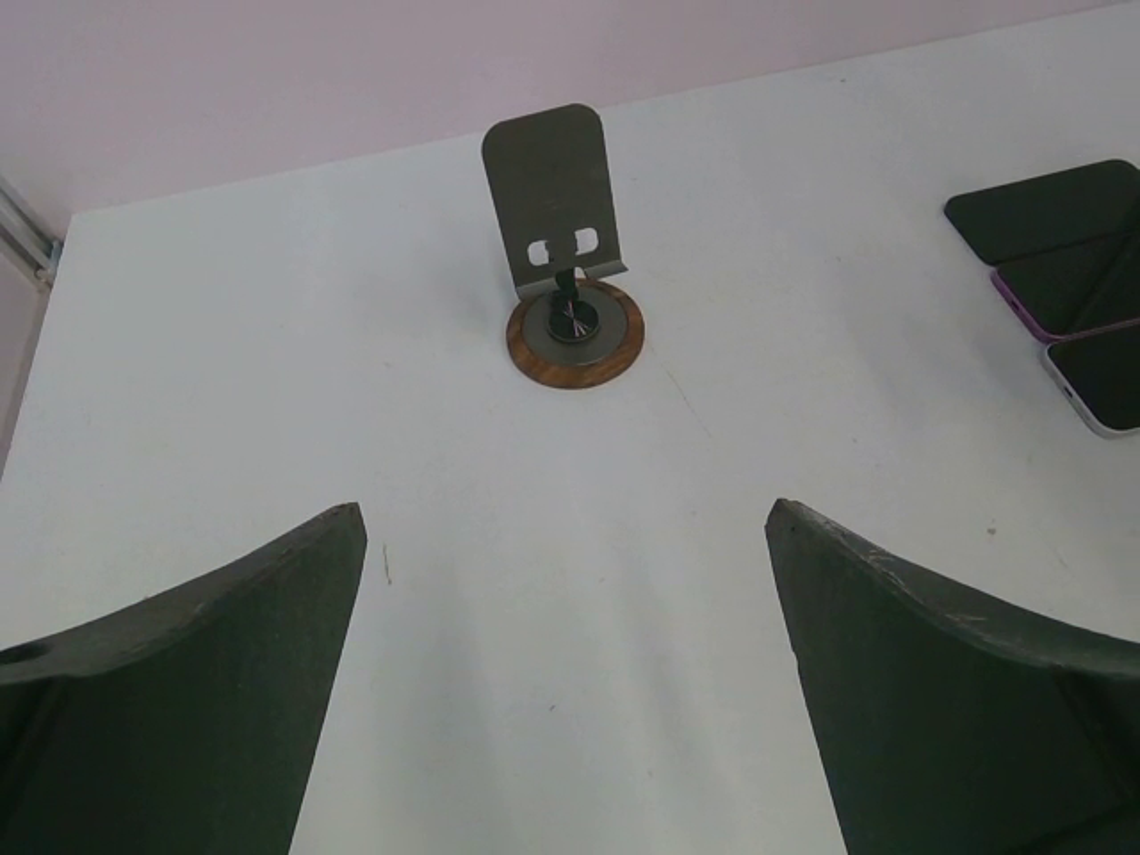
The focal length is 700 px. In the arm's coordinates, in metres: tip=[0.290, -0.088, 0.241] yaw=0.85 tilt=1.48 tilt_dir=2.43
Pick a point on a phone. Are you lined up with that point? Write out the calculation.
Phone: at (1094, 369)
Where the gripper would land if lowered vertically: (611, 738)
Gap right in the picture ≈ 0.309 m
Gap up in the picture ≈ 0.205 m
Picture right, in the arm's axes = (cos(yaw), sin(yaw)) = (cos(0.85), sin(0.85)) = (0.660, 0.751)
Picture up, in the arm's axes = (-sin(yaw), cos(yaw)) = (-0.751, 0.660)
Move = gap right × picture right + gap up × picture up = 0.309 × (0.660, 0.751) + 0.205 × (-0.751, 0.660) = (0.050, 0.367) m
Goal = tip + move = (0.290, -0.088) + (0.050, 0.367) = (0.340, 0.279) m
Length of the move = √(0.050² + 0.367²) = 0.370 m
Lined up (within 0.02 m)? 0.370 ≥ 0.02, so no
